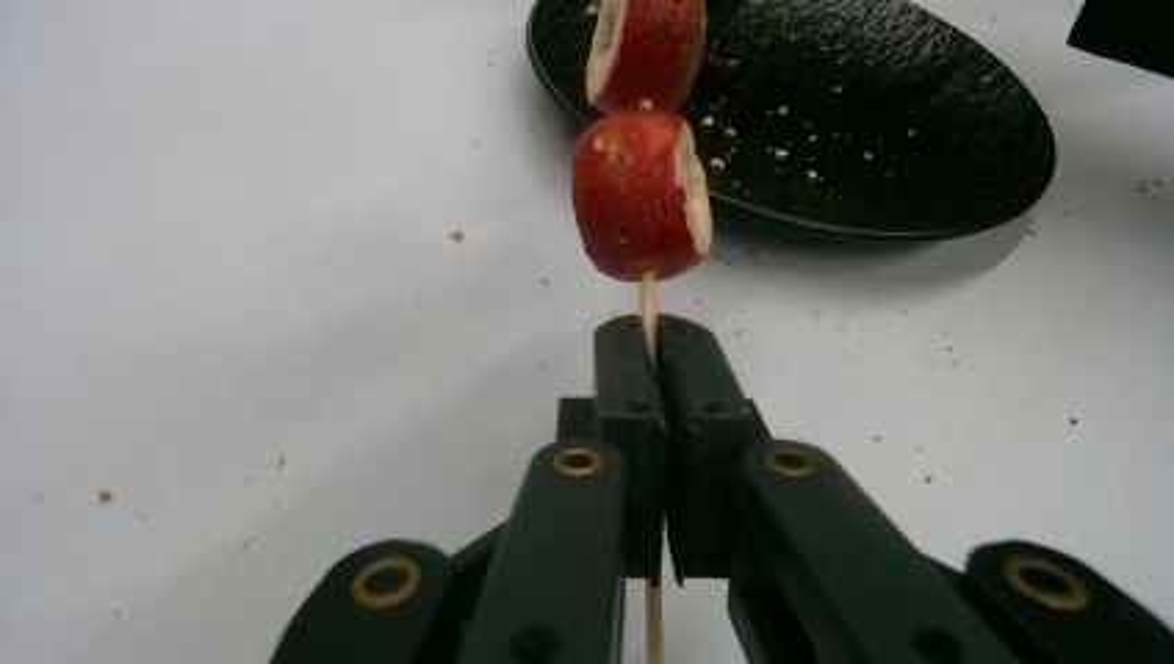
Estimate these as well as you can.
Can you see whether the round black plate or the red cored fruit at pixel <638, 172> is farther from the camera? The round black plate.
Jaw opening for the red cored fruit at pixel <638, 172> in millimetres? 20mm.
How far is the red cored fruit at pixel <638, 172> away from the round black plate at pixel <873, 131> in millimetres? 196mm.
